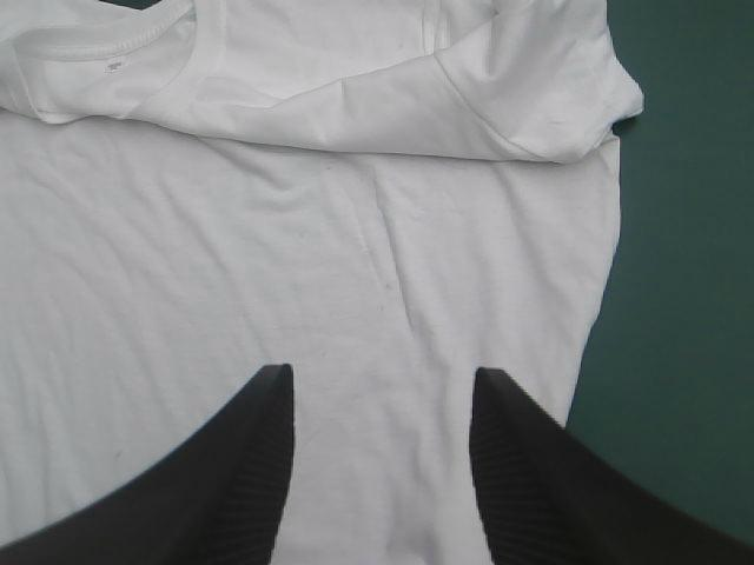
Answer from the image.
If the robot grabbed at the view's centre and missed the folded-over sleeve located at (542, 106), which way should the next attempt move, right or left?
Right.

Suppose the folded-over sleeve located at (542, 106) is centered in the frame; which way should the camera turn to center the neckline located at (143, 47) instead, left or right?
Left.

